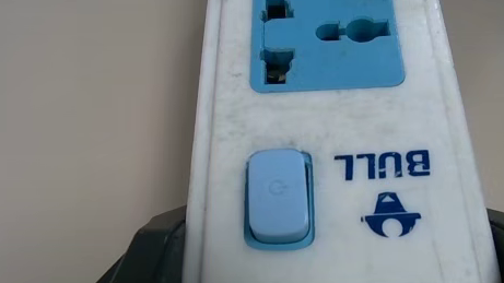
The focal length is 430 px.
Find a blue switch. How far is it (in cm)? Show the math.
Pixel: (278, 197)
Opposite edges: (279, 150), (279, 248)
Apparent size = 248 - 150 = 98 px
Physical size: about 1.8 cm
Distance = focal length * physical size / apparent size = 430 * 1.8 / 98 = 7.9 cm
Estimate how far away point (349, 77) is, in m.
0.092
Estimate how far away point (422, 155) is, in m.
0.083
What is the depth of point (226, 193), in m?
0.083
